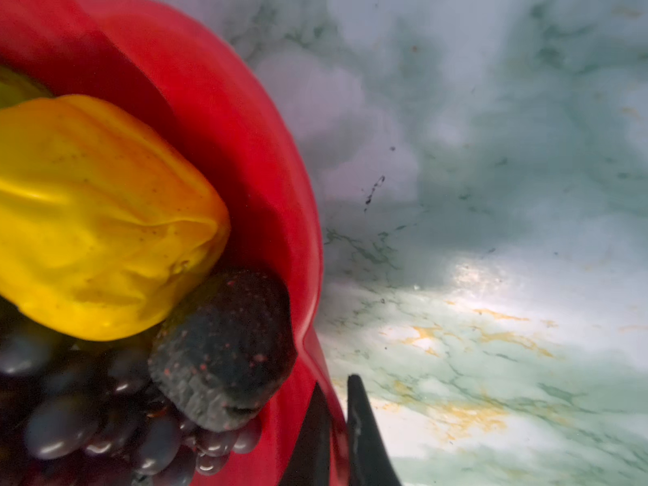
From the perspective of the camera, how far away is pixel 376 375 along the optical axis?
5.54 inches

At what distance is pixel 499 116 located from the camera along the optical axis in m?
0.078

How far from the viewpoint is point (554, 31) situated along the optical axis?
6.7cm

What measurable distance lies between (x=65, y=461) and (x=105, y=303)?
67 mm

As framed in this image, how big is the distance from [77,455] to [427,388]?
0.471 ft

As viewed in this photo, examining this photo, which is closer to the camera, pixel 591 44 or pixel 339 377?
pixel 591 44

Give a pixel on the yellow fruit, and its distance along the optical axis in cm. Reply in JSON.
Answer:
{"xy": [71, 211], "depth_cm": 7.4}

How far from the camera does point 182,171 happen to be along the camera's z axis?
3.49 inches

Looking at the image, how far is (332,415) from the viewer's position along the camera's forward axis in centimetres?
7.6

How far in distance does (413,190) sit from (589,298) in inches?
2.70

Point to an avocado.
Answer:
(227, 349)

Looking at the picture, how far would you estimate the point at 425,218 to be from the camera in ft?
0.324

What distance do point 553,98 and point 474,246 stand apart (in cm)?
4.7

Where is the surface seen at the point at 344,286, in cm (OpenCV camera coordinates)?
(1.0, 1.9, 12.5)

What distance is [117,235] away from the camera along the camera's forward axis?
7.7 cm

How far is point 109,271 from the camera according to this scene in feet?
0.259

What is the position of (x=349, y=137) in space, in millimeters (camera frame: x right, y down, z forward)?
(10, -36, 97)

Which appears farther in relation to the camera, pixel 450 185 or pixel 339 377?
pixel 339 377

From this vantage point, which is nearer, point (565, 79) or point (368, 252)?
point (565, 79)
